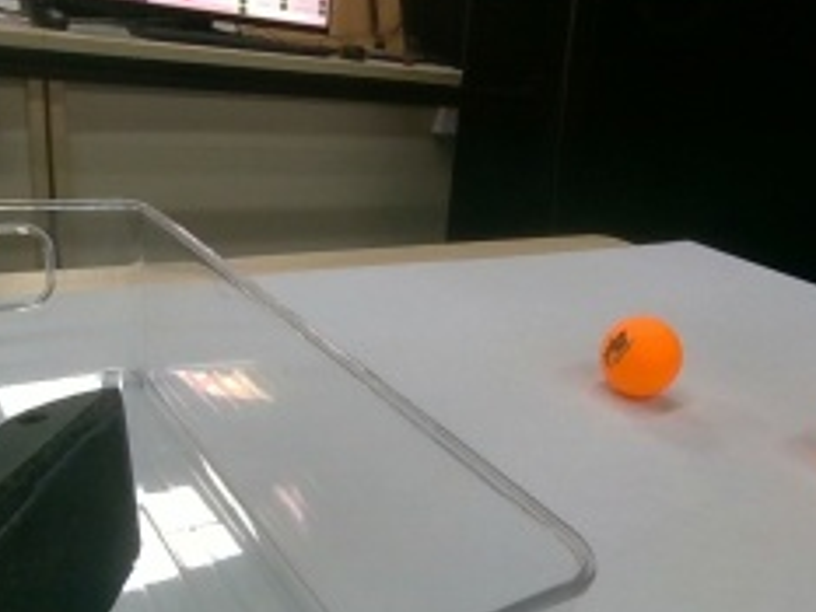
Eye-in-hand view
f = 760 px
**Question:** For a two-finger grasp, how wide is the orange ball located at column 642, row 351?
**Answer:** Something like 3.8 cm.

